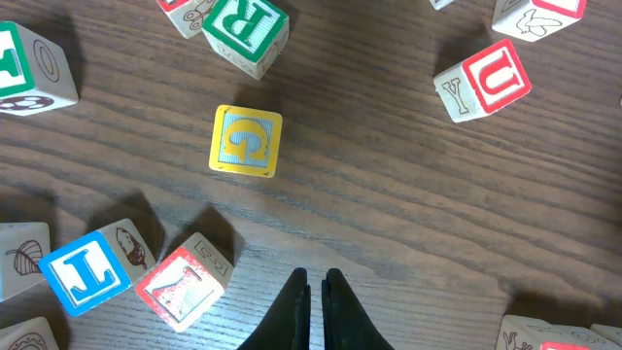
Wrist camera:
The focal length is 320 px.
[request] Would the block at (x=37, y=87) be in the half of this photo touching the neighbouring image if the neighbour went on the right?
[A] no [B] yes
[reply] [A] no
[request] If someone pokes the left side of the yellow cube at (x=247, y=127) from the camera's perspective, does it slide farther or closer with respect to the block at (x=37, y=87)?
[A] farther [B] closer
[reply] [A] farther
